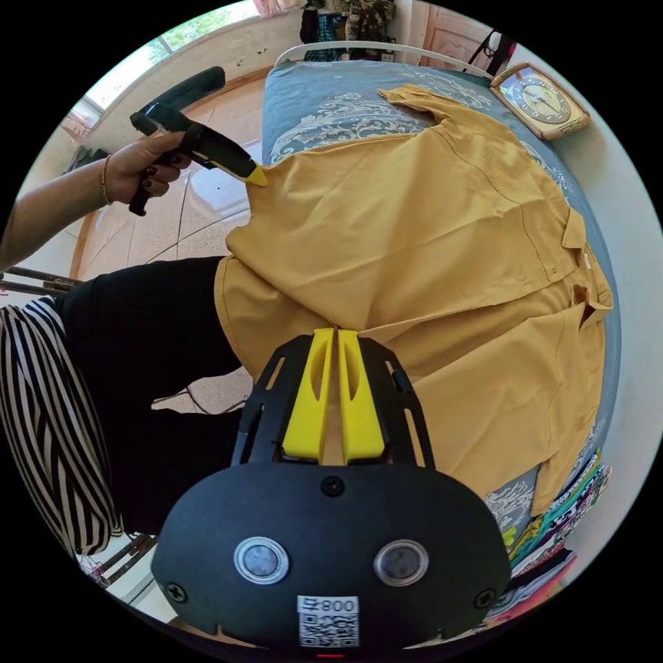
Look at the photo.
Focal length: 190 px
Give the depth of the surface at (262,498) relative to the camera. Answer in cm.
4.0 centimetres
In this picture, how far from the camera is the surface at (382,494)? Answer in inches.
1.6 inches
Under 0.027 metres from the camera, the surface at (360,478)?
No
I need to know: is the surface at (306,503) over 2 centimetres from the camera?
Yes
